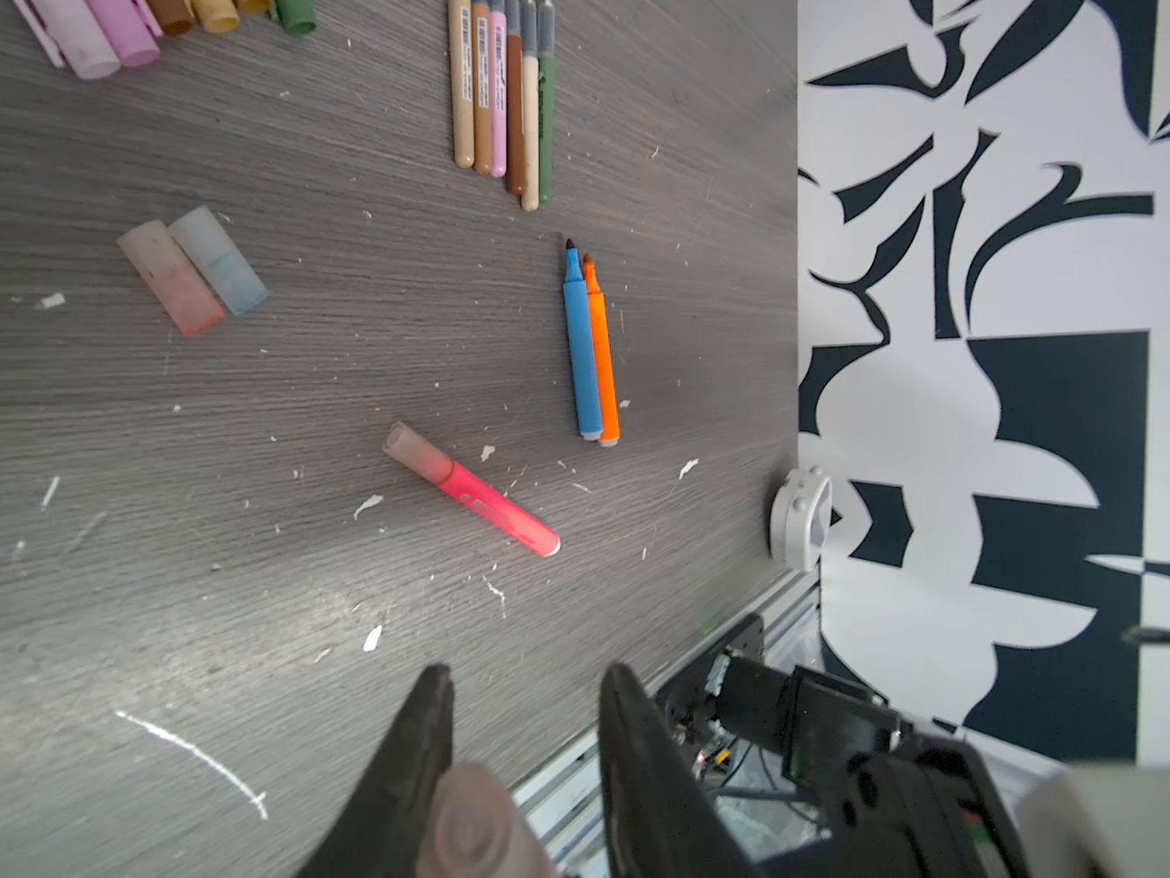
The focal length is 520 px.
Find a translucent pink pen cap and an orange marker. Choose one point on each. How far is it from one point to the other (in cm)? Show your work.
Translucent pink pen cap: pixel (403, 445), depth ≈ 25.1 cm
Orange marker: pixel (593, 290), depth ≈ 34.7 cm
Difference across the image ≈ 13.8 cm
Depth difference = 34.7 - 25.1 = 9.6 cm
Straight-line distance = sqrt(difference across the image^2 + depth difference^2) = sqrt(13.8^2 + 9.6^2) = 16.8 cm
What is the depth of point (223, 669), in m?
0.206
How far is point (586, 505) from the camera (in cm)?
36.4
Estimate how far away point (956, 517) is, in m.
0.607
